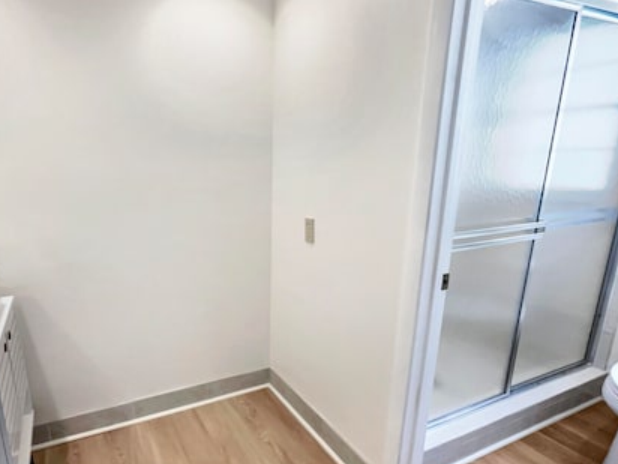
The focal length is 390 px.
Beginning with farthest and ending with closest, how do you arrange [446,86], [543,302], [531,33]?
[543,302] → [531,33] → [446,86]

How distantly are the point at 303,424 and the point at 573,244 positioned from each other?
1763 millimetres

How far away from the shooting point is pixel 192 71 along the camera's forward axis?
1.84 metres

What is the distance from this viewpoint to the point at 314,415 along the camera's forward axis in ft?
6.55

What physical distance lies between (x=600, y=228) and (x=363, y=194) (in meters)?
1.66

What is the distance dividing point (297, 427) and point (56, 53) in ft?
7.00

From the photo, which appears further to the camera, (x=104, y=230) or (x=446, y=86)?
(x=104, y=230)

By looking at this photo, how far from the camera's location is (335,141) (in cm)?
174

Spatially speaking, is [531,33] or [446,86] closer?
[446,86]

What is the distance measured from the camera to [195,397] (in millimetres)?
2113

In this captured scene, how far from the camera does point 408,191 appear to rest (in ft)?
4.65

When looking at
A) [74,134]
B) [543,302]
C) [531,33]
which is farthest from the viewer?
[543,302]

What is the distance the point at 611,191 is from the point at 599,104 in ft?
1.67

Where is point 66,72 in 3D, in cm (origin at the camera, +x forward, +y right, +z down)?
(155, -104, -68)

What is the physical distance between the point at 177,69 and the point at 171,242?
0.83 m

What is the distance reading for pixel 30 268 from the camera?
1.55m

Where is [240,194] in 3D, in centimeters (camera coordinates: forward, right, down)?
(208, -39, -20)

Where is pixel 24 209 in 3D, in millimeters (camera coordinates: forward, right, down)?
(1512, -1249, -101)

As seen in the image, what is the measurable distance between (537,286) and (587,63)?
1.09 m

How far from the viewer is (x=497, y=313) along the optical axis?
6.91 ft

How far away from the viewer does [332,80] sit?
1721 millimetres

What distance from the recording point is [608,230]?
8.32 ft

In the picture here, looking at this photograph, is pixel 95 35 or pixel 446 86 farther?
pixel 95 35
